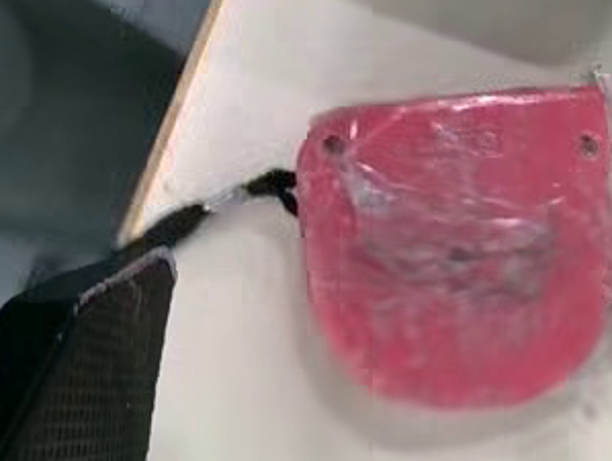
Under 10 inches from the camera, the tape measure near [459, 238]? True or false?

True

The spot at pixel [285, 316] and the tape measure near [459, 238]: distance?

1.5 inches

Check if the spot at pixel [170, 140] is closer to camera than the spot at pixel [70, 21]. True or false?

True

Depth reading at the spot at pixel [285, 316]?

6.1 inches

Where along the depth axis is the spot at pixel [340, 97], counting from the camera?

6.1 inches

